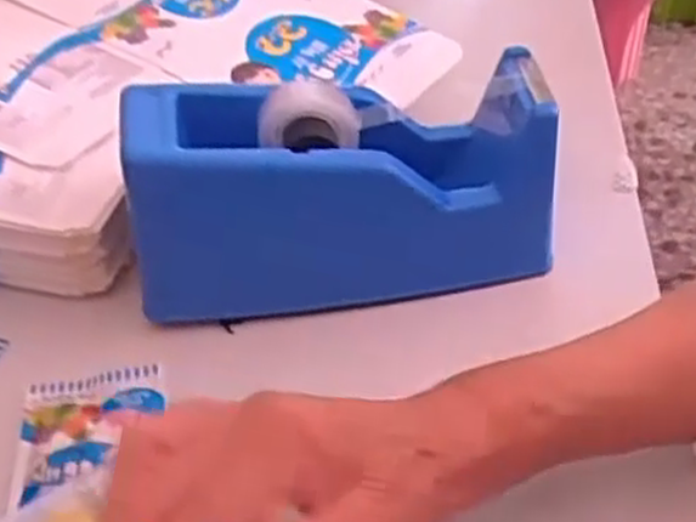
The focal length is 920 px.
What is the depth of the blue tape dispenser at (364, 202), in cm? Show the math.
Edges: (127, 210), (557, 165)
Real size ≈ 20.7 cm
Size in pixels = √((557 - 127)² + (210 - 165)²) = 432 px
Distance = focal length · real size / size in pixels = 920 · 20.7 / 432 = 44.1 cm
